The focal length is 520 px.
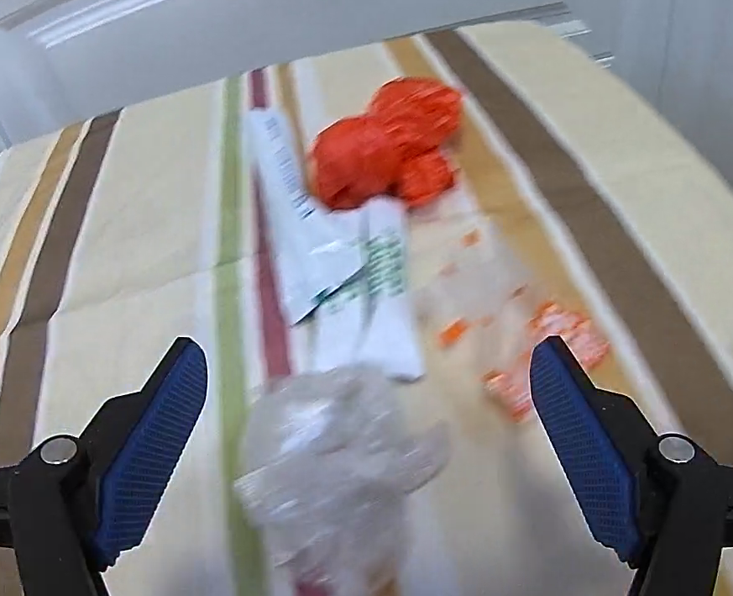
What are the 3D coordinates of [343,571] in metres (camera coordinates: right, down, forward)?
(-0.007, 0.084, 0.142)

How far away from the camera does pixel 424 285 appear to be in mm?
220

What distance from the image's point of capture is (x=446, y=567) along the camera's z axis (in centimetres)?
14.9

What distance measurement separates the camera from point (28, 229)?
0.977 feet

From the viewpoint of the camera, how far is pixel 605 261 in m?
0.21

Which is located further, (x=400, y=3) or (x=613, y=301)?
(x=400, y=3)

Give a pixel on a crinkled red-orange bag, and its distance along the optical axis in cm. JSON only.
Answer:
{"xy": [390, 145], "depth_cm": 22.8}

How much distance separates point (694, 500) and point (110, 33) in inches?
21.48

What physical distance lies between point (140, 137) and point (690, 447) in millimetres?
377

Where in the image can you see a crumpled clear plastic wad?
(339, 464)

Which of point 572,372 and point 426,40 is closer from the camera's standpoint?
point 572,372

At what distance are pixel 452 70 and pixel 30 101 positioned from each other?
439 mm

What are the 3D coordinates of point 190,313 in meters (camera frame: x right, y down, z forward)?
(-0.081, 0.009, 0.231)

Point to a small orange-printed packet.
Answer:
(576, 334)

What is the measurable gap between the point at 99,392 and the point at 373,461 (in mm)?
136

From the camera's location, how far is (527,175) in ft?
0.82

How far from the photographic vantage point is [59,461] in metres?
0.07

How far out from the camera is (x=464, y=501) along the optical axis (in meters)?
0.16

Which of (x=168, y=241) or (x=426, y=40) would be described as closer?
(x=168, y=241)

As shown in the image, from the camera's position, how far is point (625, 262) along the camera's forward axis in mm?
207
